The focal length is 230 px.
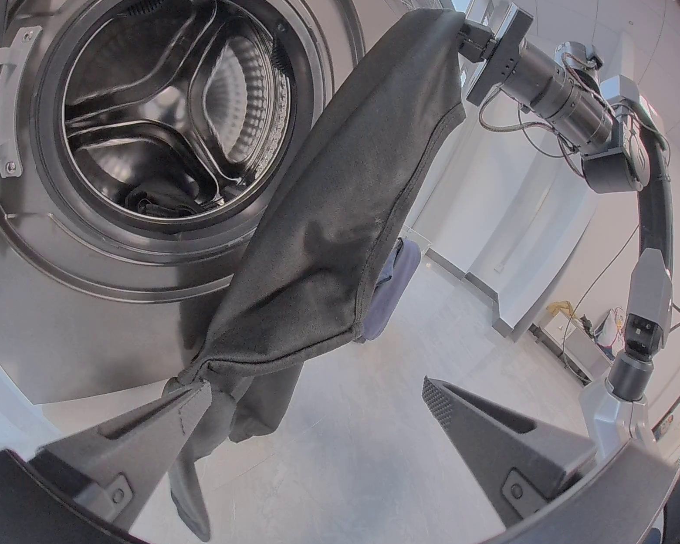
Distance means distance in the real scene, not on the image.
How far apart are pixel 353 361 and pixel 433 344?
485mm

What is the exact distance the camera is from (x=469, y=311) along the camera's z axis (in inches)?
63.60

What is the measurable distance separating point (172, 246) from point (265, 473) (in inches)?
16.25

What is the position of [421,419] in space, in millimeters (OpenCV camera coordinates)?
(246, 428, 580)

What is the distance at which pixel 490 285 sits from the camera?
234.0 centimetres

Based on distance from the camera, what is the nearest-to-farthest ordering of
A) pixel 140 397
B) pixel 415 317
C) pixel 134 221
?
pixel 134 221 → pixel 140 397 → pixel 415 317

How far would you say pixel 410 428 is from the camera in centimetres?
53.6

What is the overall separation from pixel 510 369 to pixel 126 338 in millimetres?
1703

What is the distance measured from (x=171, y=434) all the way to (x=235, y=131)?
588 millimetres

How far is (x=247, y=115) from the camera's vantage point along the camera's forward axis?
44.5 cm

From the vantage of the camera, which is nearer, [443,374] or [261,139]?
[261,139]

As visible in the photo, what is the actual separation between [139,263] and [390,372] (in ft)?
2.364

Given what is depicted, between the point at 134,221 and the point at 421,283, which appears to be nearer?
the point at 134,221

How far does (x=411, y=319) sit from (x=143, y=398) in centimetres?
104.8

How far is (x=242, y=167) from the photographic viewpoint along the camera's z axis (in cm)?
52.2

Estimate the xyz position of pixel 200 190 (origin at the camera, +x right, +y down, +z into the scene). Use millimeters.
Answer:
(-335, -201, 466)

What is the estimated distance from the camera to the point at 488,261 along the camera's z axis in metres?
2.278

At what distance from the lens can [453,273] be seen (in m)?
2.326

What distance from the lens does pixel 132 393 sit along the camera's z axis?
285 mm

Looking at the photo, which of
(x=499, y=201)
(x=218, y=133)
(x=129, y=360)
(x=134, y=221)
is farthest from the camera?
(x=499, y=201)

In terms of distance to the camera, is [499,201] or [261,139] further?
[499,201]

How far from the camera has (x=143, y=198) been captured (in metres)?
0.268

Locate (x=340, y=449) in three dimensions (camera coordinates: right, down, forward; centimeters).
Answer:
(1.2, 38.6, 41.7)
